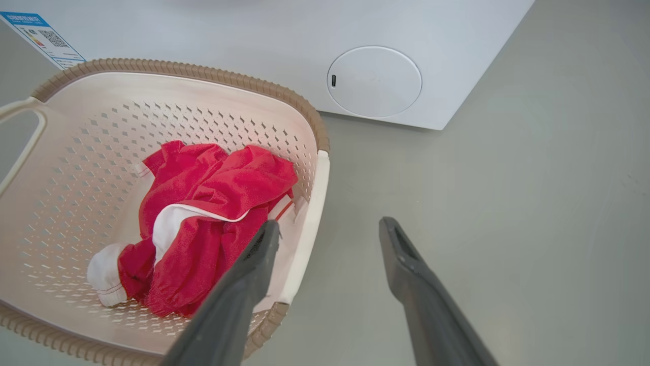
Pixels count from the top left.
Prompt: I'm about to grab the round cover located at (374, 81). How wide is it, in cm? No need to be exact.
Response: 10 centimeters

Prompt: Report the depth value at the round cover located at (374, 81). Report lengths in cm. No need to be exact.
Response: 28 centimeters

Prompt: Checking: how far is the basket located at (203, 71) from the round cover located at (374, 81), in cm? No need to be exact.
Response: 18 centimeters

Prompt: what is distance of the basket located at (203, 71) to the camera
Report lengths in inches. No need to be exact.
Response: 9 inches

